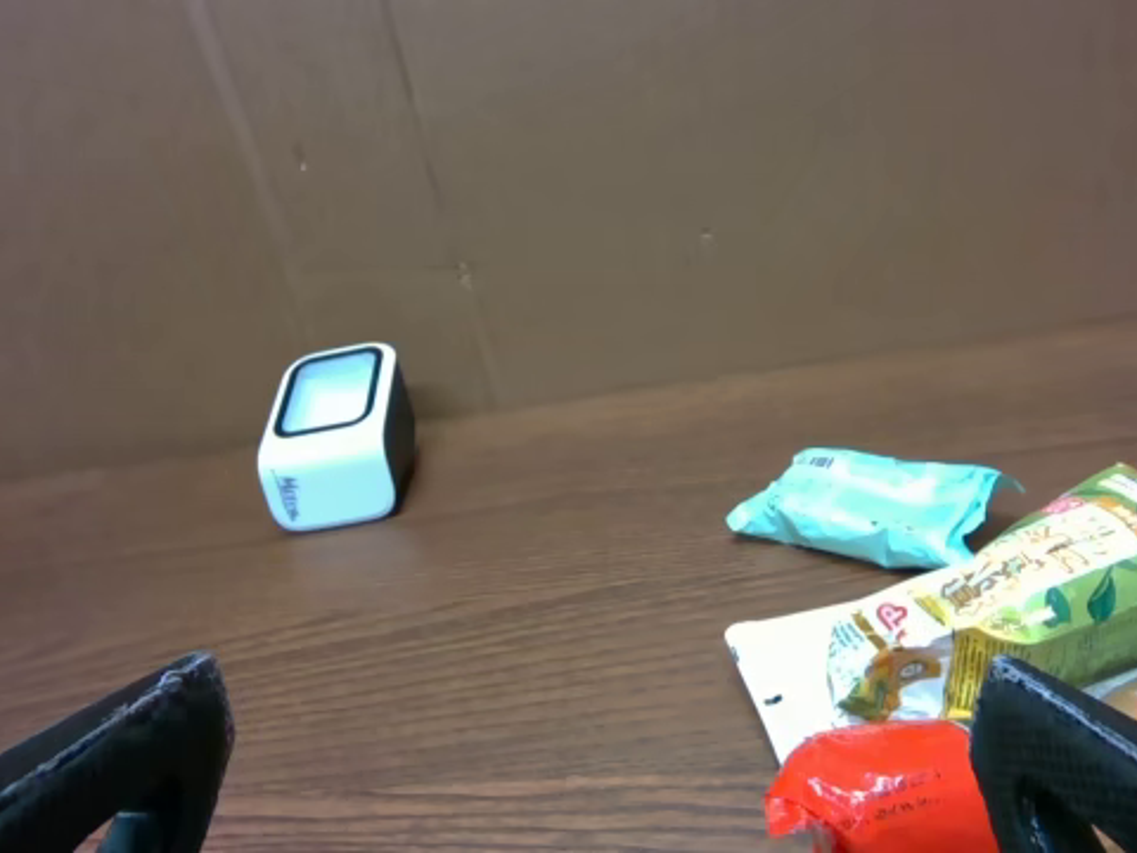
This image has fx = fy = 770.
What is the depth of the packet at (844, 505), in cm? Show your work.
Real span ≈ 11.2 cm
Edge pixels: (757, 495), (980, 522)
Apparent span = sqrt((980 - 757)^2 + (522 - 495)^2) = 225 px
Depth = focal length * real span / apparent span = 770 * 11.2 / 225 = 38.3 cm
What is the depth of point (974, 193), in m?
0.542
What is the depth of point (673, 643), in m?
0.363
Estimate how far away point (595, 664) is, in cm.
36.2
